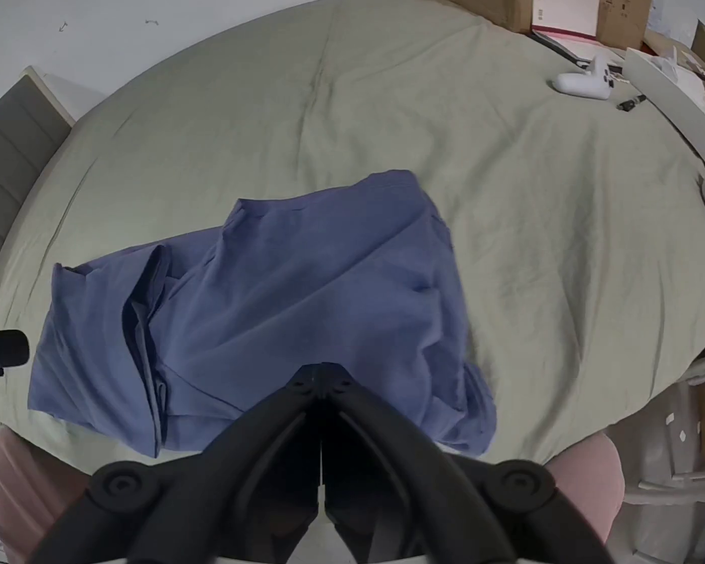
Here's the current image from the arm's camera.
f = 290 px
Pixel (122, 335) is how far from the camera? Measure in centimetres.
From the lens, pixel (122, 335) is about 19.5 centimetres away.

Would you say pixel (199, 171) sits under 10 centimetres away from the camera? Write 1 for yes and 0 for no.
0

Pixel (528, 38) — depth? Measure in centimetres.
From where the picture was taken, pixel (528, 38) is about 34.3 centimetres away.

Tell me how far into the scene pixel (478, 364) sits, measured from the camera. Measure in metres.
The depth of pixel (478, 364) is 0.170 metres.

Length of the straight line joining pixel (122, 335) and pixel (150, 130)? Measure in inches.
The distance from pixel (122, 335) to pixel (150, 130) is 15.9 inches.

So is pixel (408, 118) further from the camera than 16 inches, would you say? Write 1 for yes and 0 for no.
0

